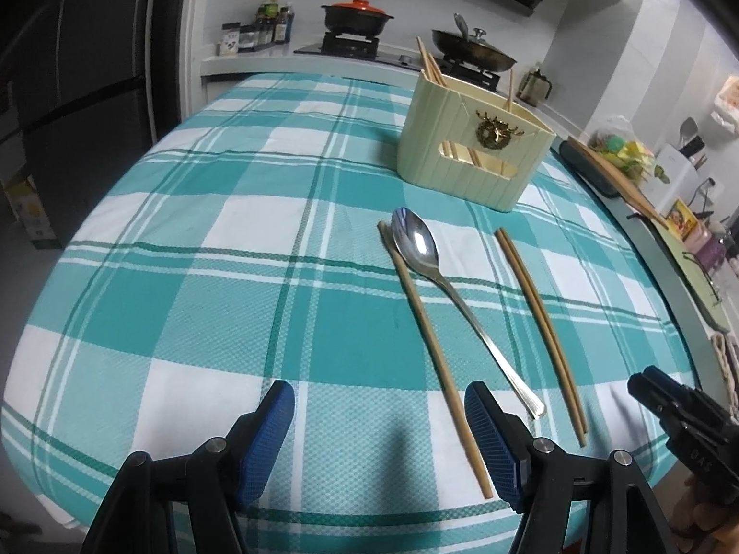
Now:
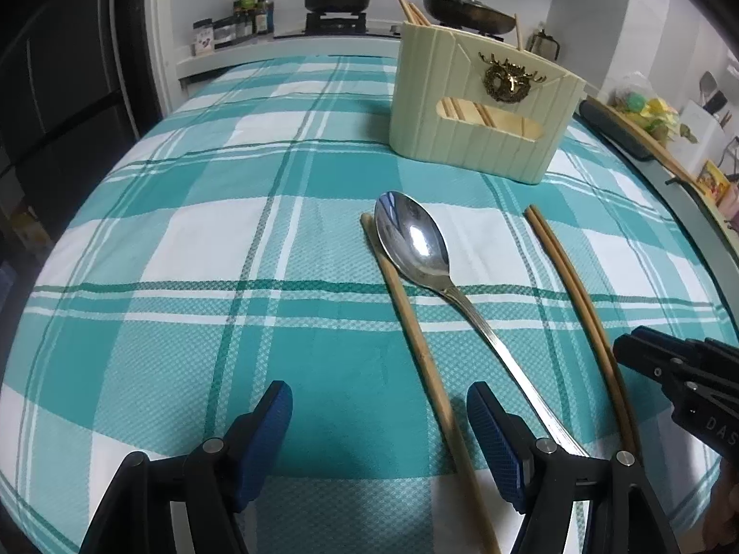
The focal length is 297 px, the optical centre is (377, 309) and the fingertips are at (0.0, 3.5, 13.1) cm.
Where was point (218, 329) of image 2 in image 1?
[277, 286]
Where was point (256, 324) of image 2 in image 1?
[307, 285]
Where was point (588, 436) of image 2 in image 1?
[536, 384]
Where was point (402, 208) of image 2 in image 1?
[410, 220]
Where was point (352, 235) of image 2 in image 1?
[372, 235]
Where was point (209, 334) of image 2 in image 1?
[270, 288]
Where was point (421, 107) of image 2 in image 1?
[427, 147]
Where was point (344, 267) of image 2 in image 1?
[367, 256]
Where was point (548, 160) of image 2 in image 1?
[519, 195]
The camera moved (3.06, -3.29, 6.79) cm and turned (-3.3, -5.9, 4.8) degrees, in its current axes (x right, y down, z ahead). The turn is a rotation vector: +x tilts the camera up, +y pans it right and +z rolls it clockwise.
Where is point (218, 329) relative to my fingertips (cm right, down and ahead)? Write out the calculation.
In image 1: (277, 286)
Lens distortion: too large to triangulate
Estimated depth ≈ 13.6 cm
Right of the camera ≈ -8.2 cm
Down from the camera ≈ 1.0 cm
Offset = (right, down, depth) - fingertips = (-8.2, 1.0, 13.6) - (0.0, 3.5, 13.1) = (-8.2, -2.5, 0.5) cm
Would the fingertips close on that exact spot? no
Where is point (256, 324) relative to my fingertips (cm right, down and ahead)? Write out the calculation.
In image 1: (307, 285)
Lens distortion: small
Without the rotation = (307, 285) rotated by (3.3, 5.9, -4.8) degrees = (336, 273)
Disparity in x = 336 - 256 = 80 px
Pixels from centre = 336 - 377 = -41 px
Depth = (focal length * move right - pixels from centre * move ahead) / disparity = (297 * 3.06 - (-41) * 6.79) / 80 = (908.82 - (-278.39)) / 80 = 1187.21 / 80 = 14.8 cm
Right of the camera ≈ -6.5 cm
Down from the camera ≈ 0.8 cm
Offset = (right, down, depth) - fingertips = (-6.5, 0.8, 14.8) - (0.0, 3.5, 13.1) = (-6.5, -2.7, 1.7) cm
Would the fingertips close on that exact spot? no
